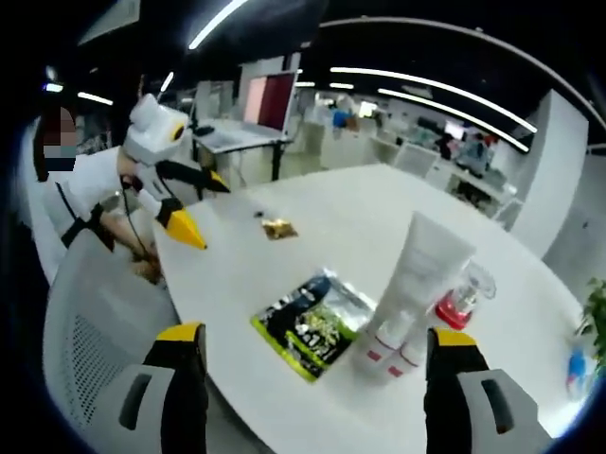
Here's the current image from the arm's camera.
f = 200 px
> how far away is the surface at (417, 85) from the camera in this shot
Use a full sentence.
The z-distance from the camera to the surface at (417, 85) is 3107mm.
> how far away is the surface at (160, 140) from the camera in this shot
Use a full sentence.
The z-distance from the camera to the surface at (160, 140) is 158mm.
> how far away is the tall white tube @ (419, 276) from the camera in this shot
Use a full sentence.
The z-distance from the camera to the tall white tube @ (419, 276) is 152mm.
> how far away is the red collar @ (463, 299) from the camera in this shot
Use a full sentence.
The z-distance from the camera to the red collar @ (463, 299) is 131mm.
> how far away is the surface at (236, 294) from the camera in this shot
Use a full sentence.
The z-distance from the camera to the surface at (236, 294) is 275mm.
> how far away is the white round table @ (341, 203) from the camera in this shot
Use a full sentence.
The z-distance from the camera to the white round table @ (341, 203) is 568mm.
